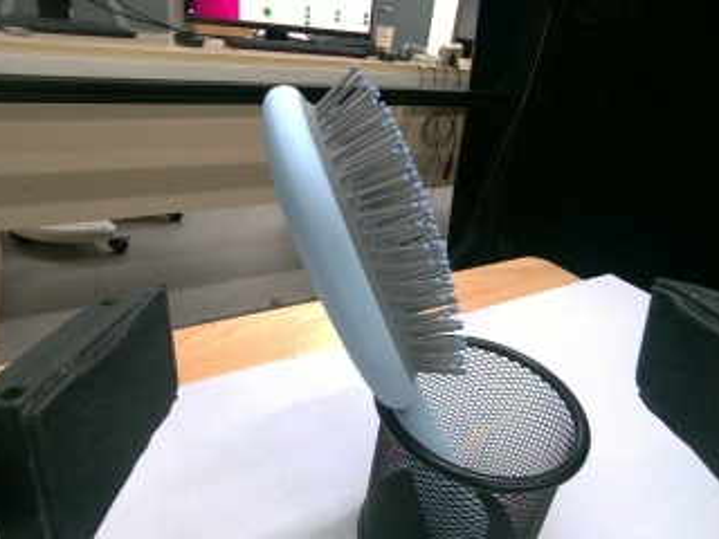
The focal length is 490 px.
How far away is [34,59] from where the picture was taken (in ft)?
3.221

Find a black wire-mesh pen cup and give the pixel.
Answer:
(479, 457)

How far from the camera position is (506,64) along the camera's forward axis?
131.2 centimetres

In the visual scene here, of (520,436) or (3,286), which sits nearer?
(520,436)

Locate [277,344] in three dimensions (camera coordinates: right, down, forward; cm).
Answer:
(-6.9, 6.4, 41.2)

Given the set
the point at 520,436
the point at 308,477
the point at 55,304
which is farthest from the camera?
the point at 55,304

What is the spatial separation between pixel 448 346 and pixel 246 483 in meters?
0.171

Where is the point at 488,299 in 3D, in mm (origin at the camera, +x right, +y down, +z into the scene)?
(135, 32, 513)

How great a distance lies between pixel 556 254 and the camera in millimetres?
1567

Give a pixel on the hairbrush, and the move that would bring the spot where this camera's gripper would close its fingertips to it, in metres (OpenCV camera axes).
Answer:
[351,236], offset (-0.011, -0.016, 0.019)

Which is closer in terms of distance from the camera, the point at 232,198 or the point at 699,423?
the point at 699,423

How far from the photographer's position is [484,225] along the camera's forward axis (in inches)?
57.78

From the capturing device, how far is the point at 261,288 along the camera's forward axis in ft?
5.486

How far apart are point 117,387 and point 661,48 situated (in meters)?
1.462

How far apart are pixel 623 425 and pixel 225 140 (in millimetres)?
1217

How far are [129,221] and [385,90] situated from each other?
1377 mm

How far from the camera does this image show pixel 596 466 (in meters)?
0.306

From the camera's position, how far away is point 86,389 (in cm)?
6.5

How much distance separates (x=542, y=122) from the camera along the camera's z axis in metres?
1.362
